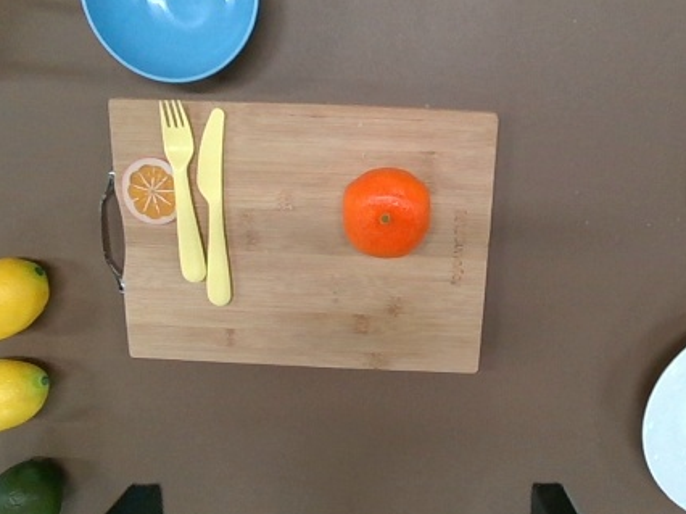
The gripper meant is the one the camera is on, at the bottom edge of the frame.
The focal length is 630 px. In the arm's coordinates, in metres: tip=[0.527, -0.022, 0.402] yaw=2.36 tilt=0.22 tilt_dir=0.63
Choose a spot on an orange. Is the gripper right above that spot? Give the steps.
Orange: pixel (385, 202)
Where the gripper would land: (389, 212)
Gap right in the picture ≈ -0.003 m
Gap up in the picture ≈ 0.007 m
Picture right, in the arm's axes = (cos(yaw), sin(yaw)) = (cos(2.36), sin(2.36)) = (-0.710, 0.704)
Picture up, in the arm's axes = (-sin(yaw), cos(yaw)) = (-0.704, -0.710)
Move = gap right · picture right + gap up · picture up = -0.003 · (-0.710, 0.704) + 0.007 · (-0.704, -0.710) = (-0.003, -0.007) m
Goal = tip + move = (0.527, -0.022) + (-0.003, -0.007) = (0.524, -0.029) m
Distance to move = √((-0.003)² + (-0.007)²) = 0.008 m
Lined up (within 0.02 m)? 0.008 < 0.02, so yes
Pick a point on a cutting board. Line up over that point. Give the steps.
Cutting board: pixel (316, 303)
Where the gripper would land: (389, 212)
Gap right in the picture ≈ -0.069 m
Gap up in the picture ≈ -0.097 m
Picture right, in the arm's axes = (cos(yaw), sin(yaw)) = (cos(2.36), sin(2.36)) = (-0.710, 0.704)
Picture up, in the arm's axes = (-sin(yaw), cos(yaw)) = (-0.704, -0.710)
Move = gap right · picture right + gap up · picture up = -0.069 · (-0.710, 0.704) + (-0.097) · (-0.704, -0.710) = (0.117, 0.020) m
Goal = tip + move = (0.527, -0.022) + (0.117, 0.020) = (0.644, -0.002) m
Distance to move = √(0.117² + 0.020²) = 0.119 m
Already lined up (within 0.02 m)? 0.119 ≥ 0.02, so no
